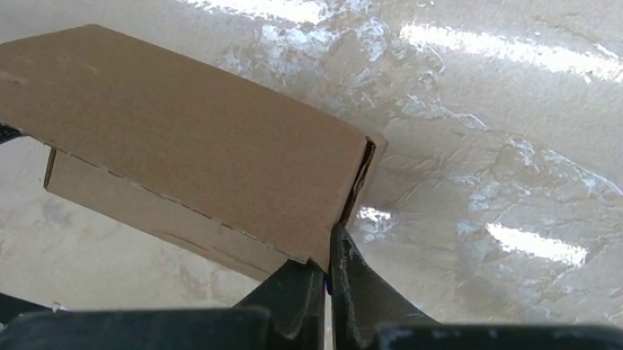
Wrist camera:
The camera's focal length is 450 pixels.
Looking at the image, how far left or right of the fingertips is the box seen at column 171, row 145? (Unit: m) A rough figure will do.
left 0.04 meters
